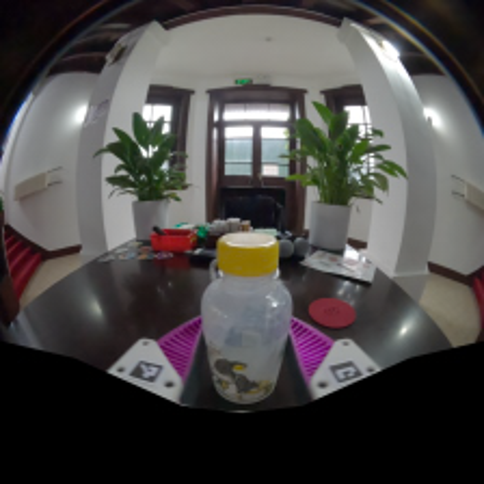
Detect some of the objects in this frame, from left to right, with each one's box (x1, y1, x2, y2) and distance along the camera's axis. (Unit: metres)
1. green potted plant: [93, 112, 188, 240]; 0.592 m
2. red plastic basket: [151, 229, 197, 253]; 0.561 m
3. black chair: [223, 194, 285, 233]; 1.066 m
4. green potted plant: [281, 102, 406, 251]; 0.568 m
5. magazine: [300, 246, 376, 283]; 0.478 m
6. red round coaster: [309, 298, 357, 328]; 0.286 m

